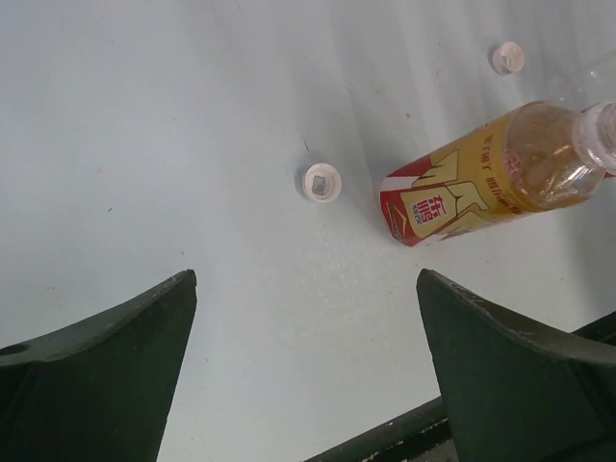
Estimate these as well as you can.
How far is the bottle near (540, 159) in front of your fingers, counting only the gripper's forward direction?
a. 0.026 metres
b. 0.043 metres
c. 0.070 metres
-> c
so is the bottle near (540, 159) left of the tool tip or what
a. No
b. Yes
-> a
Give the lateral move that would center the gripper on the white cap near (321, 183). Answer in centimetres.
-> right: 1.1 centimetres
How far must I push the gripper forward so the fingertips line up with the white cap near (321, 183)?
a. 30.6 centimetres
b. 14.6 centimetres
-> b
